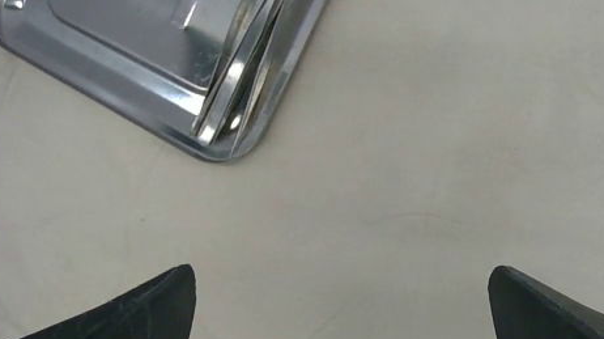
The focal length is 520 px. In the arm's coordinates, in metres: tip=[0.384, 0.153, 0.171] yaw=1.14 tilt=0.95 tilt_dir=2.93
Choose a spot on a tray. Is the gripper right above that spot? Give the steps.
Tray: at (75, 26)
Spot straight below the gripper: (419, 260)
Gap right in the picture: about -0.238 m
Gap up in the picture: about 0.159 m
Picture right, in the arm's axes = (cos(yaw), sin(yaw)) = (cos(1.14), sin(1.14)) = (0.418, 0.909)
Picture up, in the arm's axes = (-sin(yaw), cos(yaw)) = (-0.909, 0.418)
Move = gap right * picture right + gap up * picture up = -0.238 * (0.418, 0.909) + 0.159 * (-0.909, 0.418) = (-0.244, -0.150) m
Goal = tip + move = (0.384, 0.153) + (-0.244, -0.150) = (0.140, 0.003) m
Distance to move = sqrt((-0.244)^2 + (-0.150)^2) = 0.286 m
Lined up (within 0.02 m)? 0.286 >= 0.02, so no
